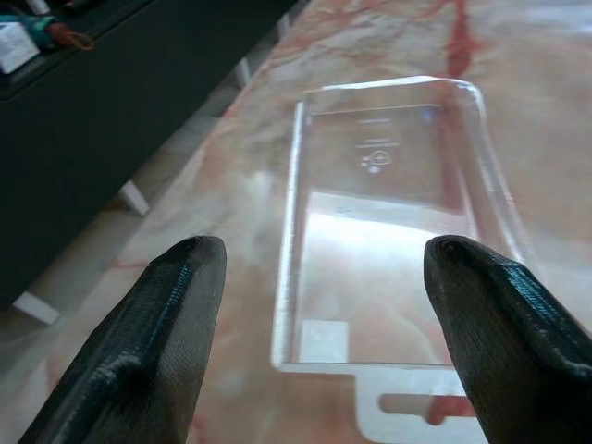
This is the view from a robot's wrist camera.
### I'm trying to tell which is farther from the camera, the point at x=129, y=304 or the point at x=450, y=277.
the point at x=450, y=277

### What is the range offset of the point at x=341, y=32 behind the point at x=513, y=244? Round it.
0.14 m

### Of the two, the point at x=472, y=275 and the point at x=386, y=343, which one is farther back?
the point at x=386, y=343

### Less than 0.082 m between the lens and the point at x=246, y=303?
no

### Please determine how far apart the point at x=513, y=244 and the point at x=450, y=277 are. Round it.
0.10 m

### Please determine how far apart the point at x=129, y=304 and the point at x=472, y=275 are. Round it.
0.07 m

